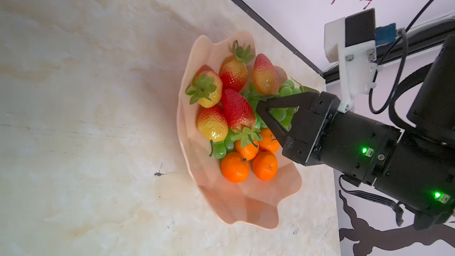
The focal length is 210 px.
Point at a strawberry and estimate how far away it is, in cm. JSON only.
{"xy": [233, 69], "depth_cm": 27.4}
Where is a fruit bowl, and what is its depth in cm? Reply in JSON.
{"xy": [247, 201], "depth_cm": 30.4}
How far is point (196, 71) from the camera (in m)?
0.237
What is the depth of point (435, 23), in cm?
56.9
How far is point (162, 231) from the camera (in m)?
0.237
